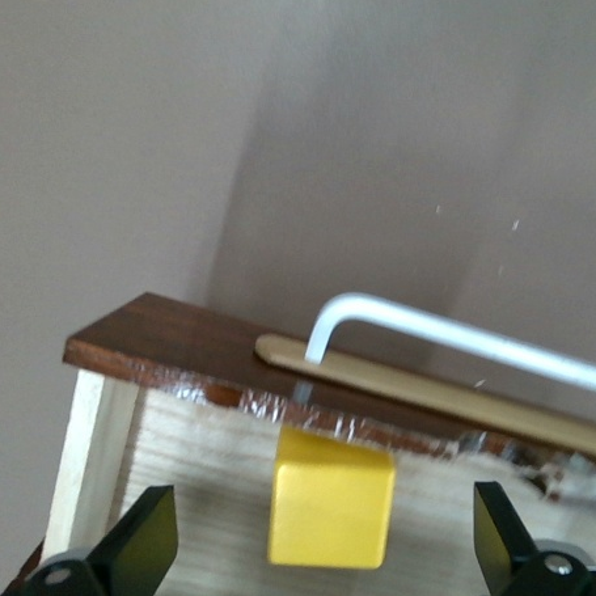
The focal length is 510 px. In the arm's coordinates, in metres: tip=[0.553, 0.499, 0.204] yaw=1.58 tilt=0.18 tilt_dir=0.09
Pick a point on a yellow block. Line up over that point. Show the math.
Yellow block: pixel (333, 486)
Spot straight below the gripper: (335, 308)
Offset right in the picture ≈ 0.002 m
Offset up in the picture ≈ -0.023 m
Picture right, in the arm's axes = (cos(yaw), sin(yaw)) = (cos(1.58), sin(1.58)) = (-0.009, 1.000)
Picture up, in the arm's axes = (-sin(yaw), cos(yaw)) = (-1.000, -0.009)
Move = offset right × picture right + offset up × picture up = 0.002 × (-0.009, 1.000) + (-0.023) × (-1.000, -0.009) = (0.023, 0.002) m
Target = tip + move = (0.553, 0.499) + (0.023, 0.002) = (0.576, 0.501) m
Length of the move = √(0.023² + 0.002²) = 0.023 m
Lined up to begin with (within 0.02 m)? 0.023 ≥ 0.02, so no
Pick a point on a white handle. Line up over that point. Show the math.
White handle: pixel (379, 312)
Spot straight below the gripper: (335, 308)
Offset right in the picture ≈ 0.021 m
Offset up in the picture ≈ 0.043 m
Picture right, in the arm's axes = (cos(yaw), sin(yaw)) = (cos(1.58), sin(1.58)) = (-0.009, 1.000)
Picture up, in the arm's axes = (-sin(yaw), cos(yaw)) = (-1.000, -0.009)
Move = offset right × picture right + offset up × picture up = 0.021 × (-0.009, 1.000) + 0.043 × (-1.000, -0.009) = (-0.043, 0.021) m
Target = tip + move = (0.553, 0.499) + (-0.043, 0.021) = (0.510, 0.520) m
Length of the move = √((-0.043)² + 0.021²) = 0.048 m
Lined up to begin with (within 0.02 m)? 0.048 ≥ 0.02, so no
